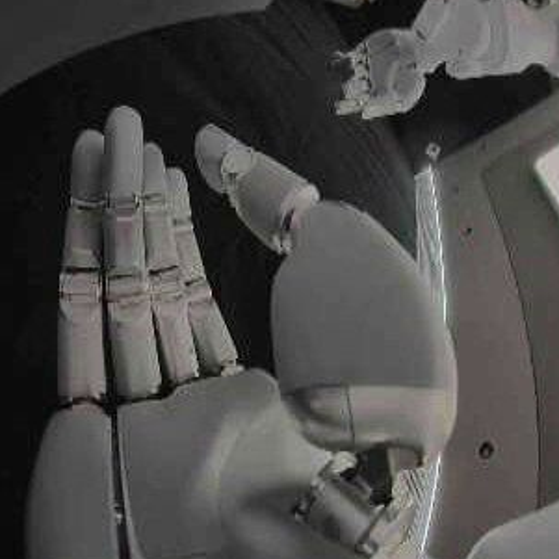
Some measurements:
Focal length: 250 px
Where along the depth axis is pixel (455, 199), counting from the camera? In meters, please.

2.734 meters.

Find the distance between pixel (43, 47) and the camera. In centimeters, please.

I'd say 15.6 centimeters.

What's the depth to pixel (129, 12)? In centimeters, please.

That's 23.8 centimeters.

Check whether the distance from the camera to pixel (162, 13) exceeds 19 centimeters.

Yes.

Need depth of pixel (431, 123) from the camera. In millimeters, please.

About 2915 millimeters from the camera.

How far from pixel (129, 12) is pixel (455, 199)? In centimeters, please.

Estimated: 355.8 centimeters.

